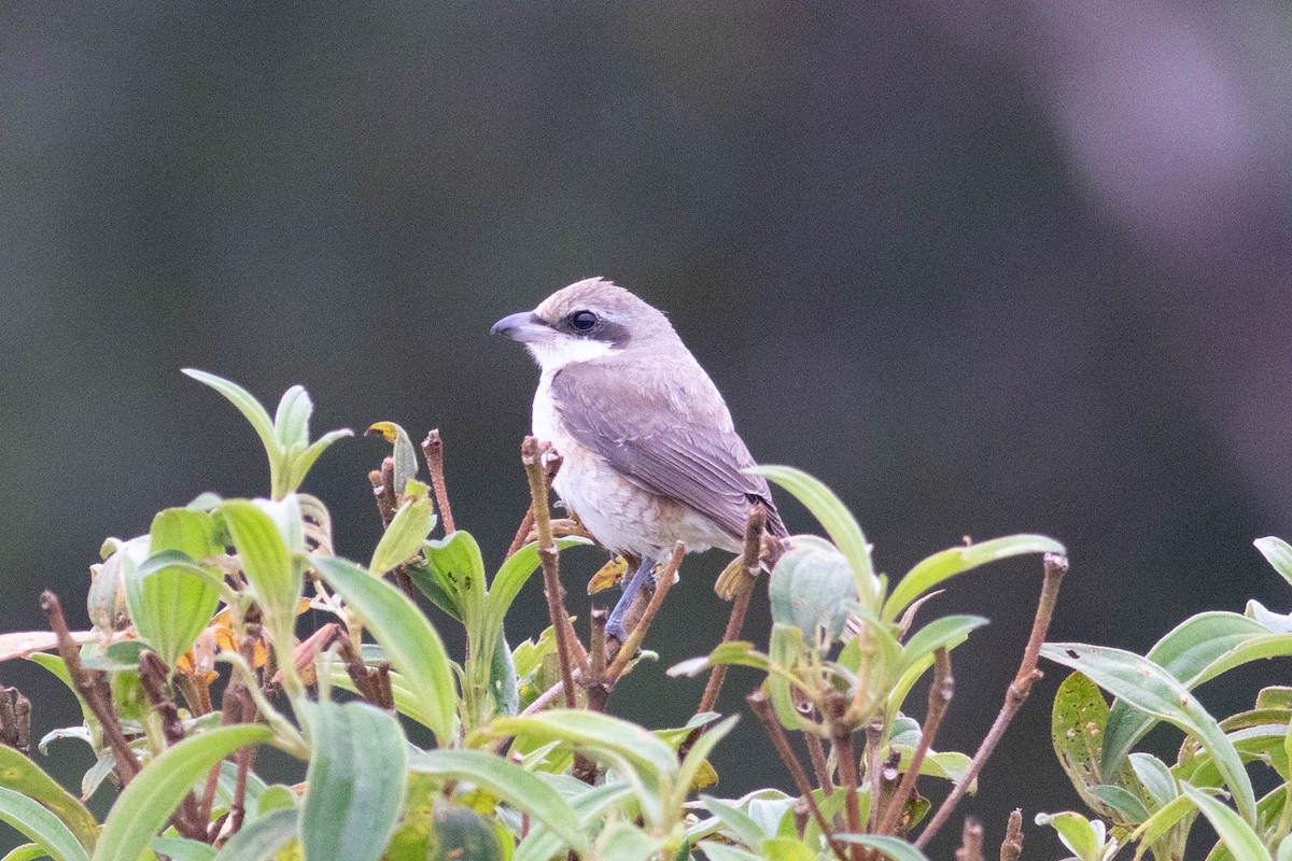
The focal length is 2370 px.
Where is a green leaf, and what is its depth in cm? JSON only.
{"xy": [1157, 703], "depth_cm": 58.9}
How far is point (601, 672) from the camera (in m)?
0.612
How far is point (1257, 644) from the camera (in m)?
0.595
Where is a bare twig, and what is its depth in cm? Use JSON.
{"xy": [1010, 694], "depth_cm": 58.8}
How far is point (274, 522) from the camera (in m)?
0.546
